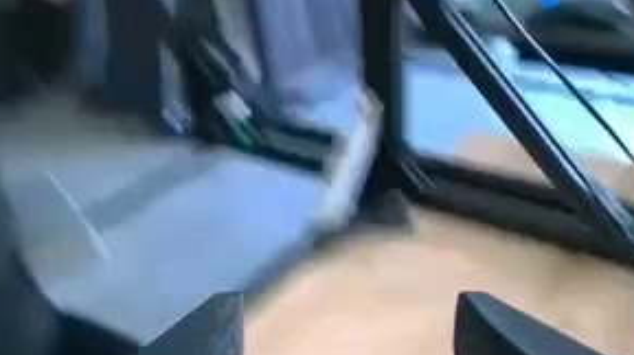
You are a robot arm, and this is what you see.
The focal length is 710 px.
1. distance camera the point at <461, 9>
Give it in meters. Digits only.
0.622
2. depth from camera for the point at <448, 165>
Give it in meters. Digits only.
0.744
3. Between the point at <468, 121> and the point at <354, 115>, which is at greater depth?
point at <468, 121>
4. I want to know how far the point at <319, 1> is from the camera. Give it in meters. Digits only.
3.302
5. Checking: how far is the point at <319, 266> from my camera right now? Give it in meters. Digits only.
0.633
6. Now find how far the point at <354, 115> is from the point at <538, 239>. Give it in meters. Digits only.
0.206
7. Estimate the distance from the camera to the point at <538, 239>. Give it in meters. Digits only.
0.648
